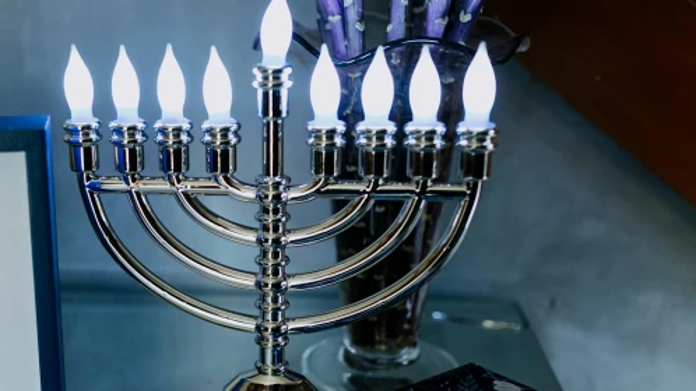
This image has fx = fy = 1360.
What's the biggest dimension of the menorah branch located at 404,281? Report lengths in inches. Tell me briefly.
Looks like 5.6 inches.
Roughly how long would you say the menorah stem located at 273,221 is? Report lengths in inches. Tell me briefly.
That's around 7.3 inches.
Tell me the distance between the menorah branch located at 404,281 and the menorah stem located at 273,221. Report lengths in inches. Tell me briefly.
I get 3.7 inches.
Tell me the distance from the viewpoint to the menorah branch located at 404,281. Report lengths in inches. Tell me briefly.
Roughly 33.0 inches from the viewpoint.
